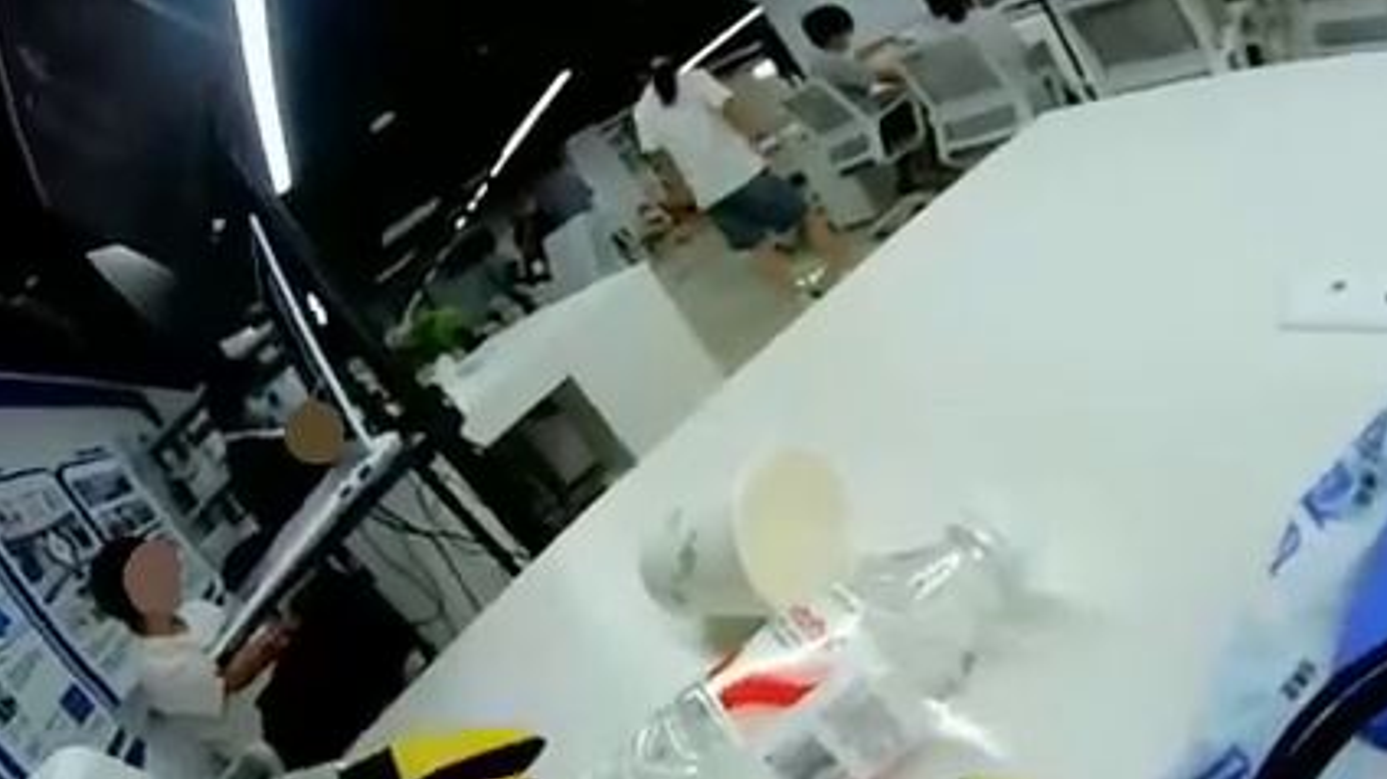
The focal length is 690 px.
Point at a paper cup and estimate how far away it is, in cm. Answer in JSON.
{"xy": [760, 548], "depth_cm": 27.5}
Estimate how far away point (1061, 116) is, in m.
0.788
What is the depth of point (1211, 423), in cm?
24.0
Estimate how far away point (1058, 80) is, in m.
2.532
